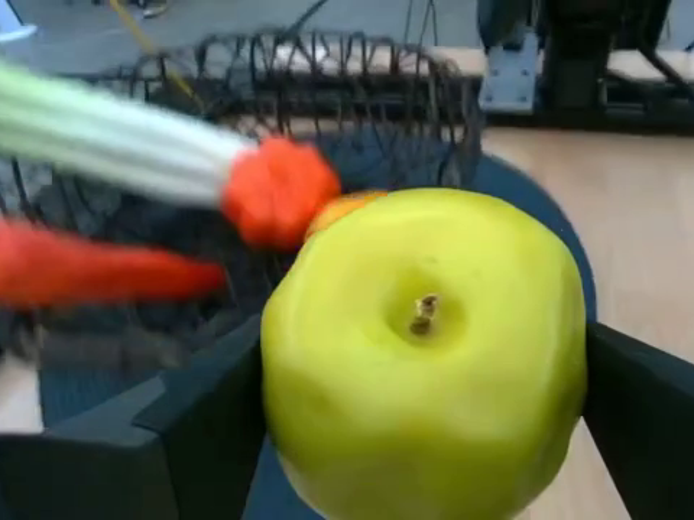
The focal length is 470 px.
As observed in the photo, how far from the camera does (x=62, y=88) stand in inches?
12.28

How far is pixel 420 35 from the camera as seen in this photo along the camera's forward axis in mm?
2606

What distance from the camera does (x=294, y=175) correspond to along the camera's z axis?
31.2 cm

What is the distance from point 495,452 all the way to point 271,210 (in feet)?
0.815

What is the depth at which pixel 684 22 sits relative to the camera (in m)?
2.245

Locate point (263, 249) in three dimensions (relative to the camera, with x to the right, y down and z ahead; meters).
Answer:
(-0.057, -0.007, 0.332)

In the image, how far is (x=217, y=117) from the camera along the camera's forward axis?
454mm

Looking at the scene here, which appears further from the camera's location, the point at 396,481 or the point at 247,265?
the point at 247,265

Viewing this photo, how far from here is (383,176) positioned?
390mm

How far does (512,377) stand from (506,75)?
44.8 cm

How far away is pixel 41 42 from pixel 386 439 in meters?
4.415

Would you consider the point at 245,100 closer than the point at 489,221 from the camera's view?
No

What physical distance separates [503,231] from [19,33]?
4760 millimetres

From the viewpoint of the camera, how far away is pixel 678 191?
0.340 meters

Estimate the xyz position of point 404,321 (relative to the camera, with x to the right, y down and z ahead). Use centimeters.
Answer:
(1.0, 1.1, 8.2)

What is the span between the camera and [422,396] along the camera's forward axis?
7.3cm

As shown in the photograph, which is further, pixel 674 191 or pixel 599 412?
pixel 674 191

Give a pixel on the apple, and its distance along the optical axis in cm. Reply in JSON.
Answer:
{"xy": [422, 347], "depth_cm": 7.9}
